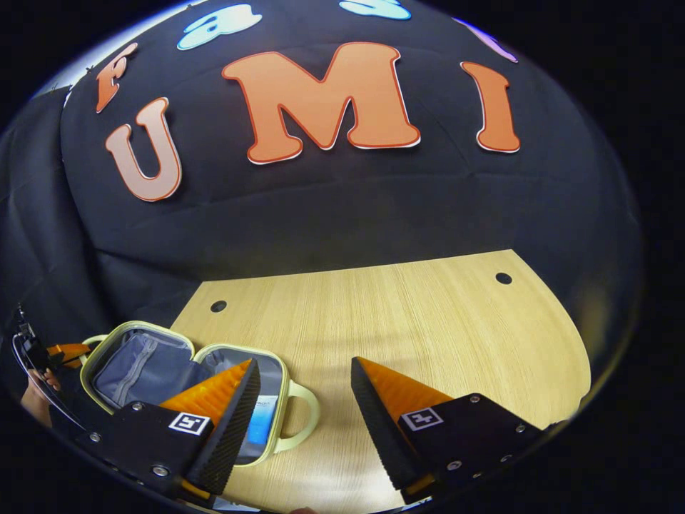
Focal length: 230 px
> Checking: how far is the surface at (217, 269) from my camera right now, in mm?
It's 629 mm away.
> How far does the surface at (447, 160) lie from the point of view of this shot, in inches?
I'd estimate 17.2 in.
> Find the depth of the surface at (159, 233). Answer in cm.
Looks like 50.5 cm.
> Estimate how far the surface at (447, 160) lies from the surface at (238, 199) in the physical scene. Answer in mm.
About 494 mm.
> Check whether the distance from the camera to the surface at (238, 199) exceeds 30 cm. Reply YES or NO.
YES.
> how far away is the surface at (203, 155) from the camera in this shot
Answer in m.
Roughly 0.391 m from the viewpoint.
